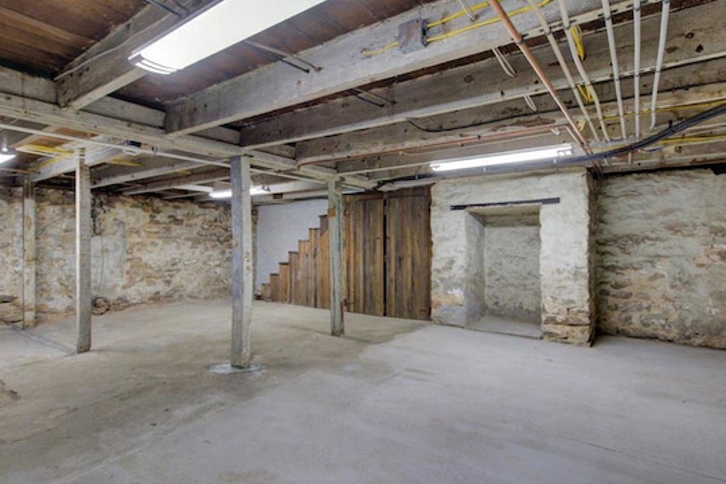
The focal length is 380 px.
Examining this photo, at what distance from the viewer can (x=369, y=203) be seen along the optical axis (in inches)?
243

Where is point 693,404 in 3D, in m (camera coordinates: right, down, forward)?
(2.39, 1.18, 2.86)

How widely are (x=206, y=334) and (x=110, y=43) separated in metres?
3.78

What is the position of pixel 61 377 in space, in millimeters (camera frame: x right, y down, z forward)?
(-2668, 1192, 3265)

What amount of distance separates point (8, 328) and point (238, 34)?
6033 mm

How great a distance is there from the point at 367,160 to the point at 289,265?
11.8 feet

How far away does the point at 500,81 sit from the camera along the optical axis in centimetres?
218

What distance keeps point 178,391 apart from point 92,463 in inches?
37.7

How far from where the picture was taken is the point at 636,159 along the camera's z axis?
3970 millimetres

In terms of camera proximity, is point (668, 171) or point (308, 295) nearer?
point (668, 171)

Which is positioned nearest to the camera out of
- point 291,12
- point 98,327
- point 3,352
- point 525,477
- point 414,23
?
point 291,12

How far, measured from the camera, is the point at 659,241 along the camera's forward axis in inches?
182

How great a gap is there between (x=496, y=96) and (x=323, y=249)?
5.10m

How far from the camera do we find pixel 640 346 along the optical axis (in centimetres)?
439

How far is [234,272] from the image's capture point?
3.44 meters

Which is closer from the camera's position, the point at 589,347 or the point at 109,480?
the point at 109,480

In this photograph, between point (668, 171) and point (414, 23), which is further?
point (668, 171)

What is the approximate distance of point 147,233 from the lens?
269 inches

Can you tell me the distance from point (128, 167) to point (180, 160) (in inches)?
41.7

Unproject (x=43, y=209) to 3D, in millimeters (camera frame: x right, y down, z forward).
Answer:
(-4791, -493, 5502)

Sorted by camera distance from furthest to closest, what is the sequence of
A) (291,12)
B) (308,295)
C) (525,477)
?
(308,295), (525,477), (291,12)

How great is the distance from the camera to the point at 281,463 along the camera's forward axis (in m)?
2.02

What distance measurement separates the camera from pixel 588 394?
3.01m
